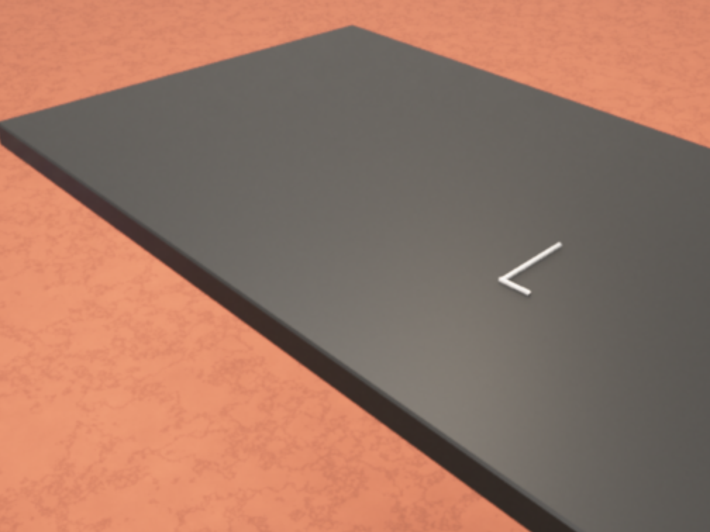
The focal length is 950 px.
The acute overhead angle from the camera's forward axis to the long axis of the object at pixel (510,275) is 47°.
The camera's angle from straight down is 58°.
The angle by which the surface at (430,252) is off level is 0°.
